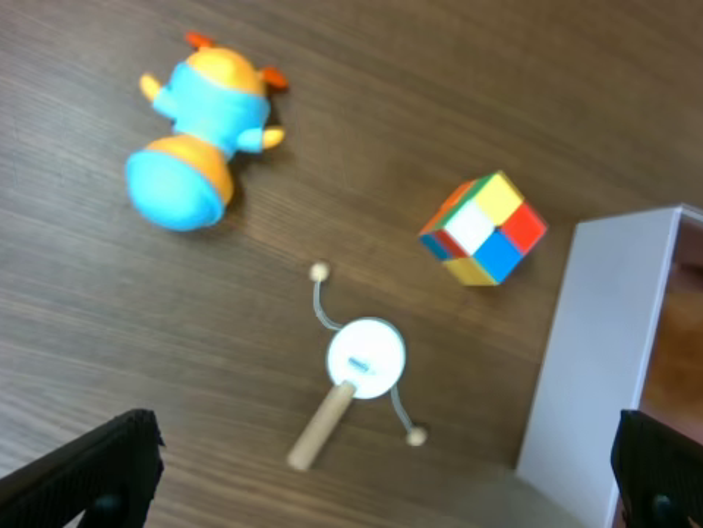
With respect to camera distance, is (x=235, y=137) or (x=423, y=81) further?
(x=423, y=81)

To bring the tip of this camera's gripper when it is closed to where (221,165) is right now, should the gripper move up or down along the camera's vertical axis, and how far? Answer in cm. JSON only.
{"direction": "up", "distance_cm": 8.9}

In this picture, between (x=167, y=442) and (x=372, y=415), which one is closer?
(x=167, y=442)

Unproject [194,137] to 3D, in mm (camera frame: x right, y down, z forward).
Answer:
(-85, -69, 264)

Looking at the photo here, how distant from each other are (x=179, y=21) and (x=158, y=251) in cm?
14.2

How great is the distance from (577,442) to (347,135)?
0.240 meters

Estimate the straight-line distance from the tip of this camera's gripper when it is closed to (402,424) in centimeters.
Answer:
23.6

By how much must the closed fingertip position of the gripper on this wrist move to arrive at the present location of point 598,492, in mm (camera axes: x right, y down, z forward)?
(126, 89, 150)

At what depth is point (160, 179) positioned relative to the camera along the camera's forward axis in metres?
0.248

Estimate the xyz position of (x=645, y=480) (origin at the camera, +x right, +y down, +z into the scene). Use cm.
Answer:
(5.2, 3.8, 8.0)

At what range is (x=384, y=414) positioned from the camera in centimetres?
31.5

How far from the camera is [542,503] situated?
1.102 feet

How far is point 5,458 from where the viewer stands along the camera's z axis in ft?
0.899

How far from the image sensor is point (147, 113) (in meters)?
0.294

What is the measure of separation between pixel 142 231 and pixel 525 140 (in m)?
0.267

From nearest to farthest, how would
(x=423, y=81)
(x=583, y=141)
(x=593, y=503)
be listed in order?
1. (x=593, y=503)
2. (x=423, y=81)
3. (x=583, y=141)

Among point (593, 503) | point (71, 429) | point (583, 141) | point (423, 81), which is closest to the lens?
point (593, 503)

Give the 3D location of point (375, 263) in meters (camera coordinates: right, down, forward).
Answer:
(0.017, -0.001, 0.318)

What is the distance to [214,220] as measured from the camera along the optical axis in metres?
0.274

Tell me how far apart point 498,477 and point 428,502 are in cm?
5.4

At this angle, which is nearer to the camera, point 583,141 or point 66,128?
point 66,128

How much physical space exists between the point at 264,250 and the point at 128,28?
0.154 meters

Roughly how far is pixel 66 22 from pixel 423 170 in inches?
9.12

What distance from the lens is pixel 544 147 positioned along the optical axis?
346 millimetres

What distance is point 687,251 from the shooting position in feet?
1.072

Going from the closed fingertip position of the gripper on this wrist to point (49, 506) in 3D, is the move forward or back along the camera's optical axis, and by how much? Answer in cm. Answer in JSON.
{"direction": "back", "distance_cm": 2.6}

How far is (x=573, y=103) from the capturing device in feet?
1.157
